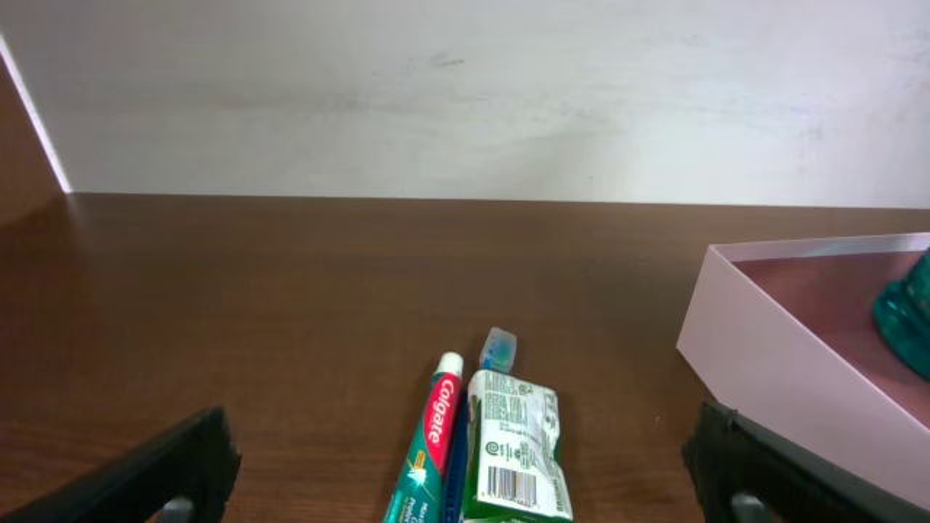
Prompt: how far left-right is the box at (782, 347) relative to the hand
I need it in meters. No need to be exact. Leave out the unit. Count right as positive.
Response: +0.17

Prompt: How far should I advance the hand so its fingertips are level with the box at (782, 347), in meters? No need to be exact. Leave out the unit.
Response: 0.14

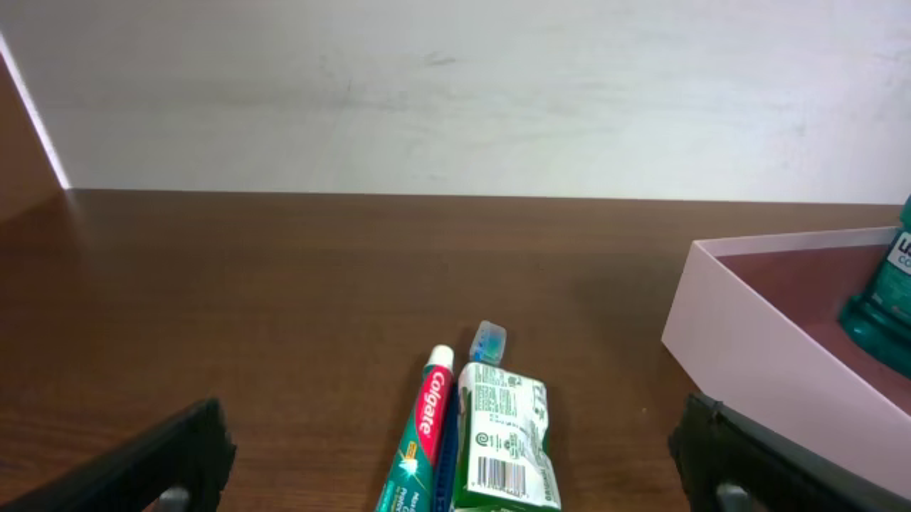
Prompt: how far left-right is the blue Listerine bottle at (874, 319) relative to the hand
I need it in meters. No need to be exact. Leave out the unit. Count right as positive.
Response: +0.32

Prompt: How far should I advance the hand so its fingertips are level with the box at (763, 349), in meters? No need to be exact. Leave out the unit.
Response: 0.14

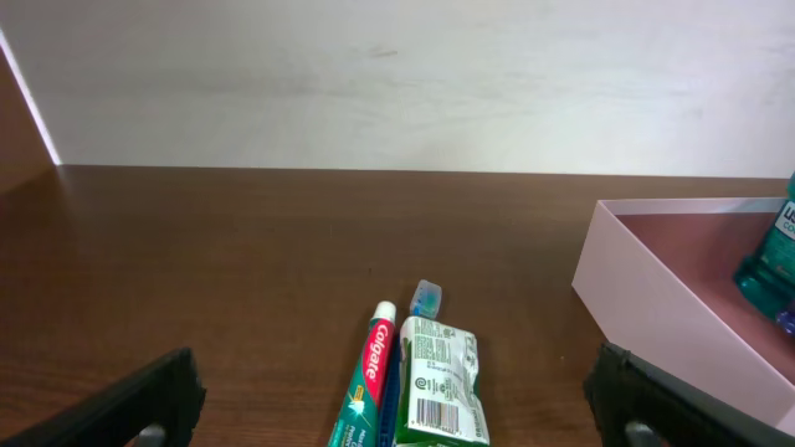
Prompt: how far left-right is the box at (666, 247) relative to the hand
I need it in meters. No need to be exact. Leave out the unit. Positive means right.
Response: +0.25

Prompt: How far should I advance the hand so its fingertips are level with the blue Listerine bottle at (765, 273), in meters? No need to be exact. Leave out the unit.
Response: 0.22

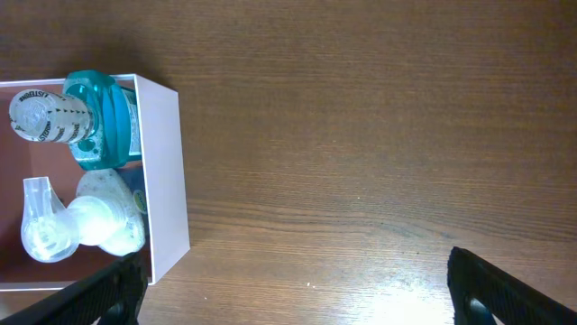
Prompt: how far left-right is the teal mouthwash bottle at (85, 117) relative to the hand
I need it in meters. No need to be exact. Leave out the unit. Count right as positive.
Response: -0.14

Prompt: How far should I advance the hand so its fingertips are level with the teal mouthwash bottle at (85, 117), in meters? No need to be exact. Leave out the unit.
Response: 0.12

